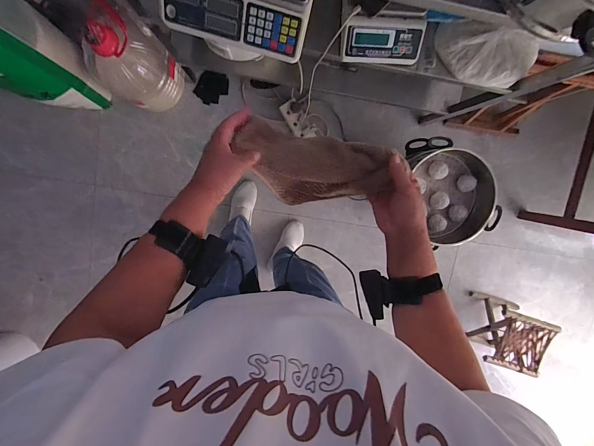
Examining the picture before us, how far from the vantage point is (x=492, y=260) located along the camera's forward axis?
1.500 metres

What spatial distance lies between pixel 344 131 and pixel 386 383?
1.221 m

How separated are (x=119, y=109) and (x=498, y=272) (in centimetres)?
189.6

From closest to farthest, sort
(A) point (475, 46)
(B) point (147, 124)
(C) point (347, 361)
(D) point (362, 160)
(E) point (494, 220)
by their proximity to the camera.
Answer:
(C) point (347, 361)
(D) point (362, 160)
(A) point (475, 46)
(E) point (494, 220)
(B) point (147, 124)

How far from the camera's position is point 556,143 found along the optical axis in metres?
1.423

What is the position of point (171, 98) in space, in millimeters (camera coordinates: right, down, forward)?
(-470, -466, 1136)

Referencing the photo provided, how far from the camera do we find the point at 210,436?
18.1 cm

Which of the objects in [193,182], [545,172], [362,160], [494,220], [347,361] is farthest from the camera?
[545,172]

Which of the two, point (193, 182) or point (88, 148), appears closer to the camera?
point (193, 182)

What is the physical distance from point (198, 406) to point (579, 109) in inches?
71.00

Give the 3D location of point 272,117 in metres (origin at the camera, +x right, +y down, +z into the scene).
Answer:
(-0.107, -0.459, 1.311)

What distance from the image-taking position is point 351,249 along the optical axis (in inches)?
53.74

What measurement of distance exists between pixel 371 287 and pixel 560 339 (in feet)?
6.585

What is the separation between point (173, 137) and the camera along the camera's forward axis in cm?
126.9

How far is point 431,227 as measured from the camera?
108.9 cm

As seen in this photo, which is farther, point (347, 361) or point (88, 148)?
point (88, 148)

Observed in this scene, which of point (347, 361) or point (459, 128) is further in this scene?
point (459, 128)

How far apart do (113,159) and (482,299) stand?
1803 millimetres

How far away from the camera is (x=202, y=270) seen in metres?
0.402

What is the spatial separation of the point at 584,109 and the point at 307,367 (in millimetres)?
1702

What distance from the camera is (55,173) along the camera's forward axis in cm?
131.5

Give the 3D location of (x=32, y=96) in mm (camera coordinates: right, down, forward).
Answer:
(-879, -421, 1007)

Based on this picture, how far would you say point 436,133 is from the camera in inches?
53.67
